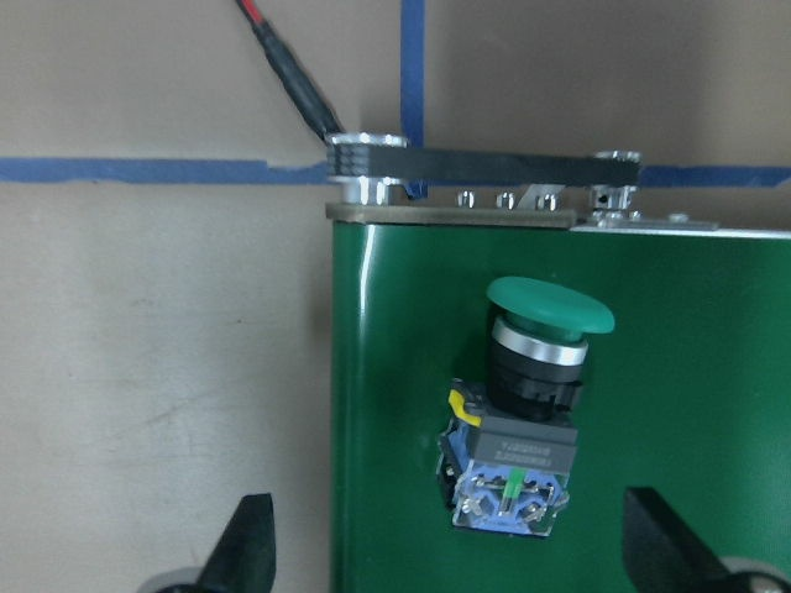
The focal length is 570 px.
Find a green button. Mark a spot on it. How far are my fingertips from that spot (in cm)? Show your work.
Where the fingertips would meet: at (443, 504), depth ≈ 16.0 cm
Green button: at (550, 311), depth ≈ 18.0 cm
Forward = object depth - fingertip depth = 18.0 - 16.0 = 2.0 cm
Right of the fingertips ≈ 3.5 cm
Down from the fingertips ≈ -5.3 cm
Straight-line distance = √(forward² + right² + down²) = √(2.0² + 3.5² + (-5.3)²) = 6.7 cm
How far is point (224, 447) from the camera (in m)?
0.267
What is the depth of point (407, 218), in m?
0.182
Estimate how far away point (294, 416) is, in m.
0.268
